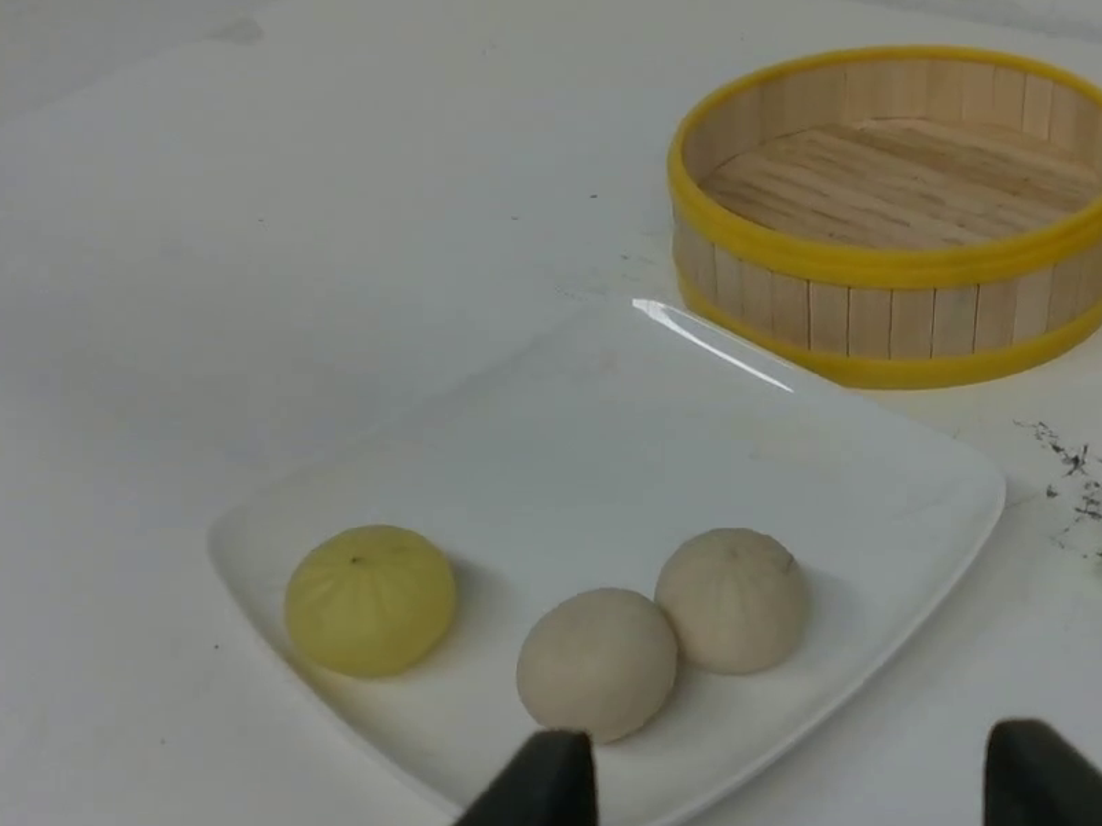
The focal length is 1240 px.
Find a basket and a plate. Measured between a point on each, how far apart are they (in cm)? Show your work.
Basket: at (902, 179), depth ≈ 64.2 cm
Plate: at (645, 436), depth ≈ 53.0 cm
Difference in the image plane ≈ 18.5 cm
Depth difference = 64.2 - 53.0 = 11.2 cm
Straight-line distance = √(difference in the image plane² + depth difference²) = √(18.5² + 11.2²) = 21.6 cm
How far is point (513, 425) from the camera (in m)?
0.541
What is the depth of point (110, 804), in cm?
40.4
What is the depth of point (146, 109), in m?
0.850
